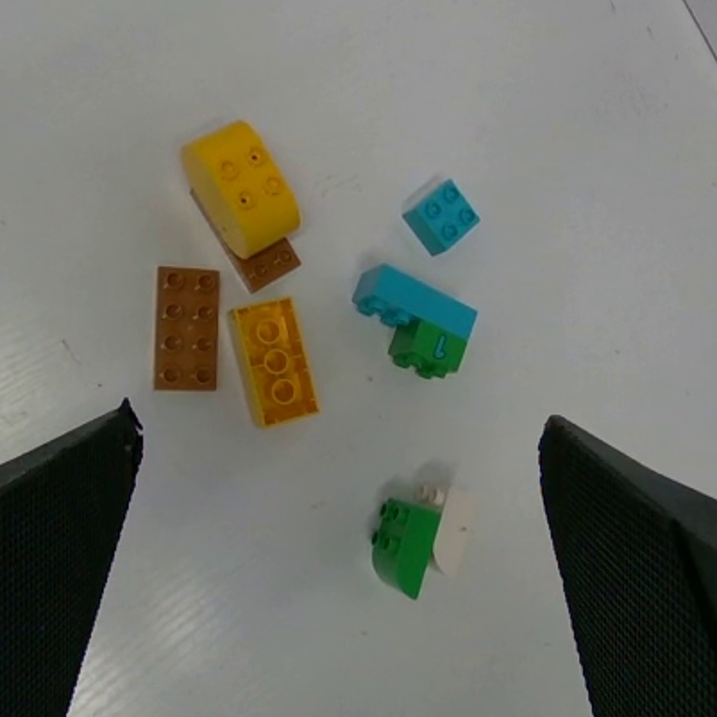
Find the depth of the long teal brick near [413, 294]. Measure in centimeters. Answer in JSON.
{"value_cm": 38.5}
Find the depth of the green brick near [430, 349]. Measure in centimeters. Answer in JSON.
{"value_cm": 38.6}
Find the depth of the yellow brick near [244, 186]. Measure in centimeters. Answer in JSON.
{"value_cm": 33.5}
Find the depth of the small teal brick near [440, 213]. Measure in centimeters. Answer in JSON.
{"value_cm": 40.7}
Find the depth of the brown plate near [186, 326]. Measure in centimeters. Answer in JSON.
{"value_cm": 36.0}
Find the depth of the orange brick near [272, 360]. Measure in centimeters. Answer in JSON.
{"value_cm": 37.0}
Q: lateral offset of the long teal brick near [413, 294] from the end effector's fingertips. Measure in centimeters. Answer in JSON. Count right as positive.
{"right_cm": 3.2}
Lateral offset, tool tip to the small teal brick near [440, 213]? Measure in centimeters. Answer in JSON. Use signs: + is right.
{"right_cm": 4.8}
